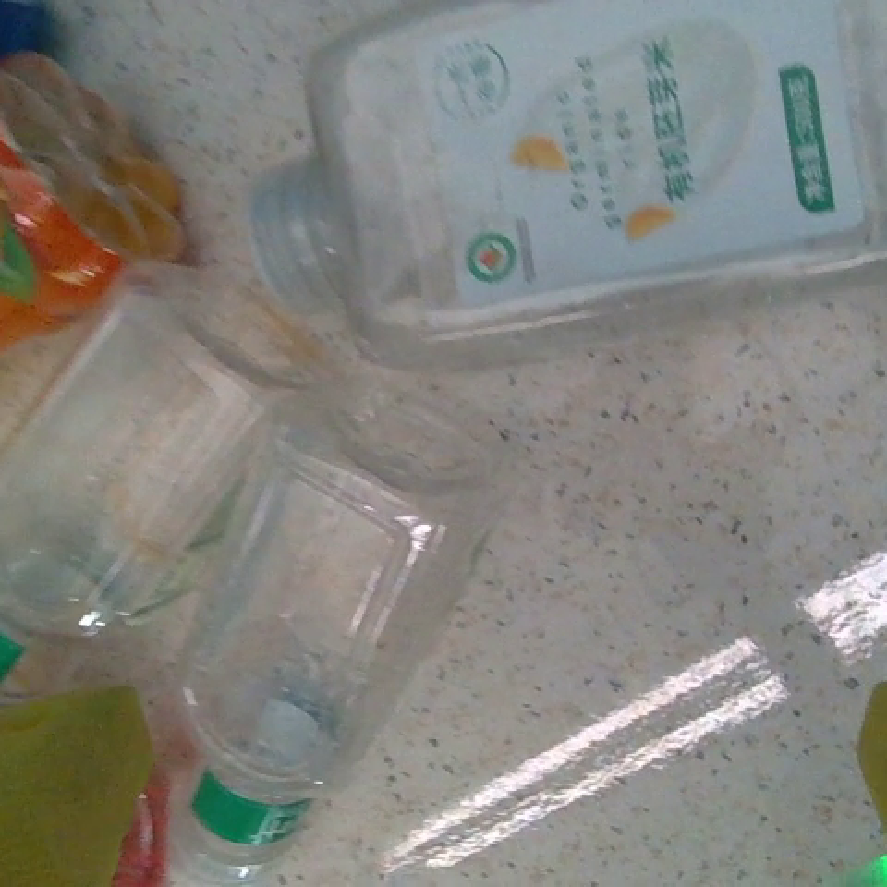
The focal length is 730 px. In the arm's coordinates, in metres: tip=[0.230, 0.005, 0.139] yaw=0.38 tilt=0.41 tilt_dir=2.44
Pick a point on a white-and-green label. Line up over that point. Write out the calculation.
White-and-green label: at (638, 165)
Spot straight below the gripper: (584, 525)
Gap right in the picture ≈ 0.015 m
Gap up in the picture ≈ 0.089 m
Picture right, in the arm's axes = (cos(yaw), sin(yaw)) = (cos(0.38), sin(0.38)) = (0.929, 0.371)
Picture up, in the arm's axes = (-sin(yaw), cos(yaw)) = (-0.371, 0.929)
Move = gap right × picture right + gap up × picture up = 0.015 × (0.929, 0.371) + 0.089 × (-0.371, 0.929) = (-0.019, 0.088) m
Target = tip + move = (0.230, 0.005) + (-0.019, 0.088) = (0.211, 0.093) m
Length of the move = √((-0.019)² + 0.088²) = 0.090 m
Lined up before moving (within 0.02 m)? 0.090 ≥ 0.02, so no
